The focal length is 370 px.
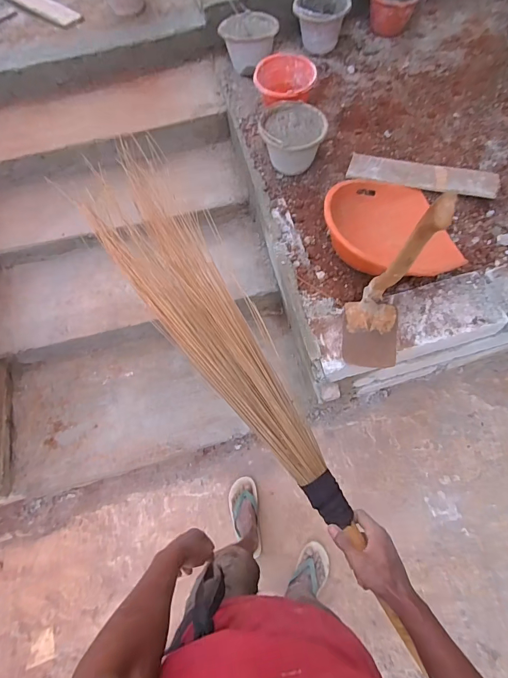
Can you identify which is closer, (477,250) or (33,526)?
(477,250)

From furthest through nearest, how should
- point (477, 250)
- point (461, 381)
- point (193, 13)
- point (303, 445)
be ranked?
point (193, 13) > point (461, 381) > point (477, 250) > point (303, 445)

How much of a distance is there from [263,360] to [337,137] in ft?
4.43

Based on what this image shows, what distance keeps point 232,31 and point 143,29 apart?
0.52 meters

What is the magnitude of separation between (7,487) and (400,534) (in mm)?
1477

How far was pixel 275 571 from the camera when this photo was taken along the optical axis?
131.3cm

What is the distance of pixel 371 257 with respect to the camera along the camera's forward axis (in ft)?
4.79

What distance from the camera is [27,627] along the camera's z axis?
1439 millimetres

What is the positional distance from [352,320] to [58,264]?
1.37m

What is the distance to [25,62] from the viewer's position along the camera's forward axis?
177.6 centimetres

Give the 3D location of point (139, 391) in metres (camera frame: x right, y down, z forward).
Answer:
(-0.476, 0.225, 1.567)

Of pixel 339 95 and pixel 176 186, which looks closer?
pixel 339 95

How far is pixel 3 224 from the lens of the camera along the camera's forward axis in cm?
173.7

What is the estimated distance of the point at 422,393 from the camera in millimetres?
1427

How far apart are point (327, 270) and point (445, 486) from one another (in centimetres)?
90.0

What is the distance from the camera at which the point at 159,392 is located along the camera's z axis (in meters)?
1.55

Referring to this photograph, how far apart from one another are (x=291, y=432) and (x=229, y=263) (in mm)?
1178

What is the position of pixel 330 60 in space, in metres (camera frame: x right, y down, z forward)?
(0.375, -1.343, 1.791)

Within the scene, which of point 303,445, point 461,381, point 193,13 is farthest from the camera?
point 193,13

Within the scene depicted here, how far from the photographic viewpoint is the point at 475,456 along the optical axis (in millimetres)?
1317

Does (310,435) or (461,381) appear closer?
(310,435)

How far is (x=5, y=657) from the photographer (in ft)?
4.69

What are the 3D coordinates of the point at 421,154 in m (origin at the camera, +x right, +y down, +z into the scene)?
(0.694, -0.759, 1.505)
